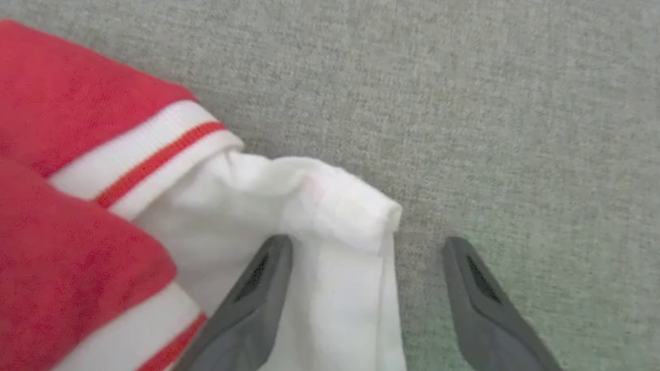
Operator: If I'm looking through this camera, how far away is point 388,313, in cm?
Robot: That's 9.9 cm.
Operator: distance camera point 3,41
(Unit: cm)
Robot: Estimated at 9.3 cm.
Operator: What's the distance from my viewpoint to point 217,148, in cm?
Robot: 9.4 cm.
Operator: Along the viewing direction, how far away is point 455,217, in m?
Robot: About 0.108 m from the camera.
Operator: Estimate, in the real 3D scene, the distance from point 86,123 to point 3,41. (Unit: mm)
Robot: About 29 mm apart.
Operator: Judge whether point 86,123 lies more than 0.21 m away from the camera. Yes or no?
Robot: No.
